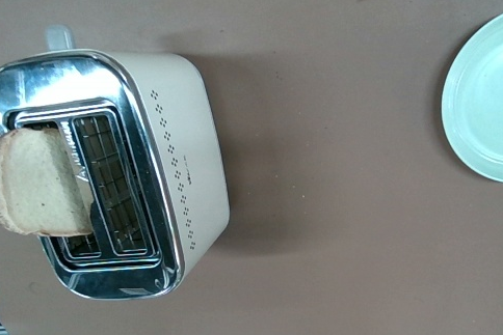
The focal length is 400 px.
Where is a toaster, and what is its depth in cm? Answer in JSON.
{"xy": [130, 113], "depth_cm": 35.6}
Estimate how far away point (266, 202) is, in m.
0.57
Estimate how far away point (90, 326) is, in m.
0.69
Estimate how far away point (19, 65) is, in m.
0.35
